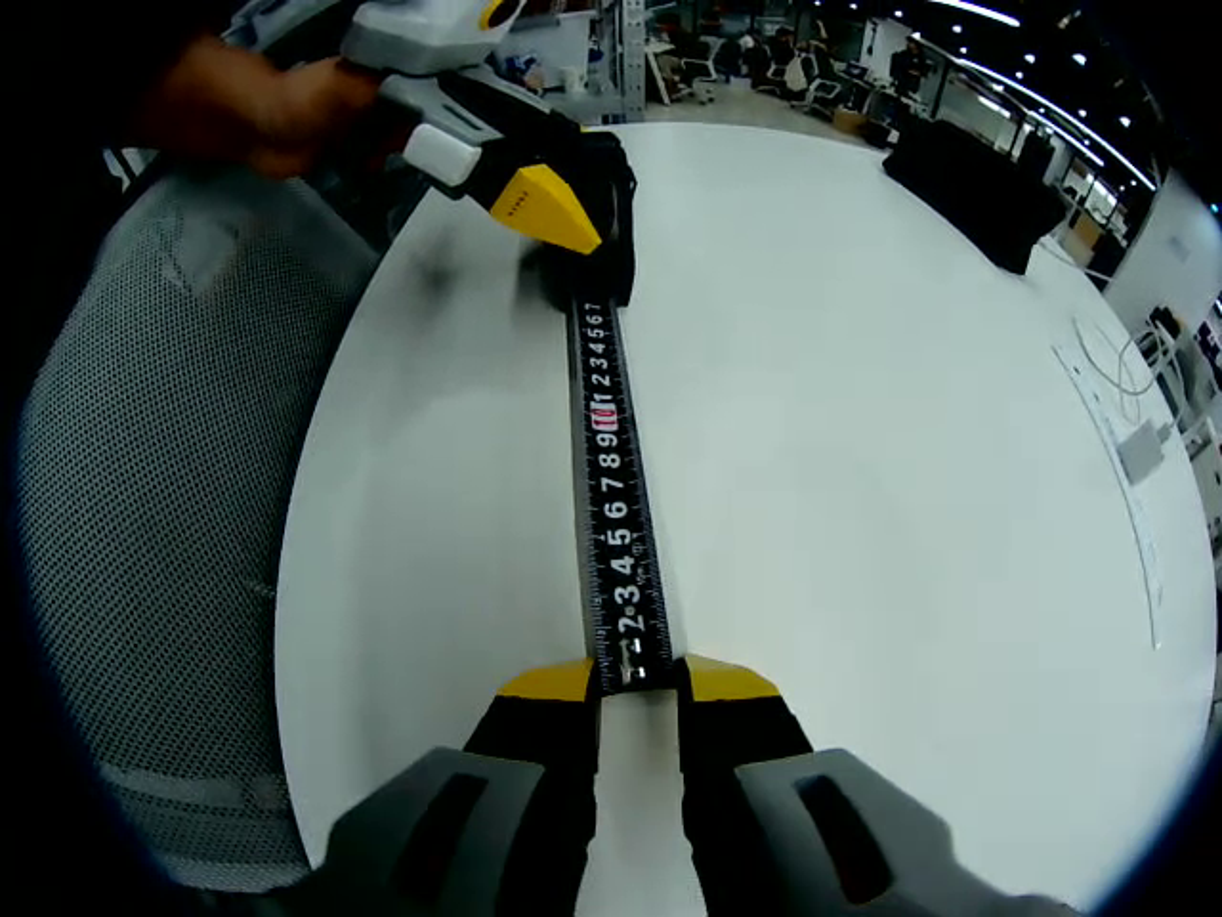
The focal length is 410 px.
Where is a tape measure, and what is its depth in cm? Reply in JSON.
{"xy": [621, 577], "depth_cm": 12.5}
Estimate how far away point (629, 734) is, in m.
0.114
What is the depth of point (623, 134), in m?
0.365
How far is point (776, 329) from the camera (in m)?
0.194
